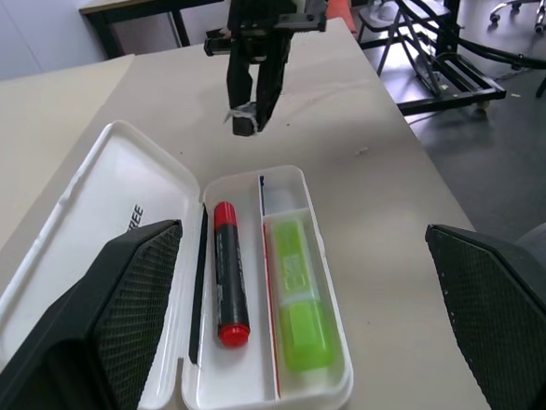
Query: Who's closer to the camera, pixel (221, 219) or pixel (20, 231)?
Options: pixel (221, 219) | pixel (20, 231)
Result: pixel (221, 219)
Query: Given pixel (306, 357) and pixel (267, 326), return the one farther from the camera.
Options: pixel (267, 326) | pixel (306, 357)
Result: pixel (267, 326)
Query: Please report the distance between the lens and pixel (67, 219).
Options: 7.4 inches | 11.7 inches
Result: 7.4 inches
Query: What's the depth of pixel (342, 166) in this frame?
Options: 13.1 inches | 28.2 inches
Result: 13.1 inches
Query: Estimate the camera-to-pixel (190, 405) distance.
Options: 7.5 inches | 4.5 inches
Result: 7.5 inches
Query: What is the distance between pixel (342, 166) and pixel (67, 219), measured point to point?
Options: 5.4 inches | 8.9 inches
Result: 8.9 inches
